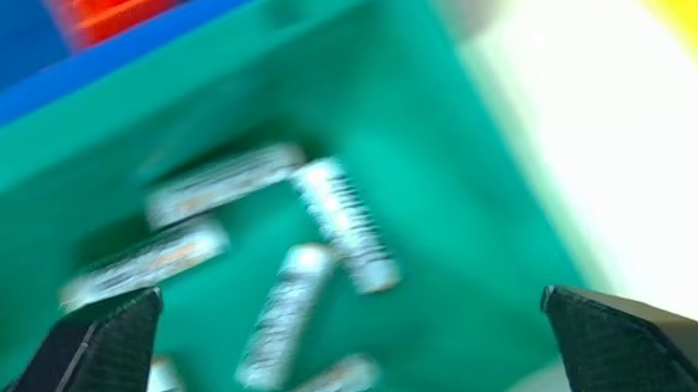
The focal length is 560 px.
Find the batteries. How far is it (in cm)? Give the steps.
Position in the image: (281, 316)
Edges: (254, 389), (318, 244)
Size in pixels = sqrt((318 - 254)**2 + (389 - 244)**2) = 158 px
Physical size ~ 5.4 cm
Depth = focal length * physical size / size in pixels = 560 * 5.4 / 158 = 19.1 cm
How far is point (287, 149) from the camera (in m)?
0.19
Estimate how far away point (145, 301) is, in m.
0.09
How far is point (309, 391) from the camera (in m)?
0.19
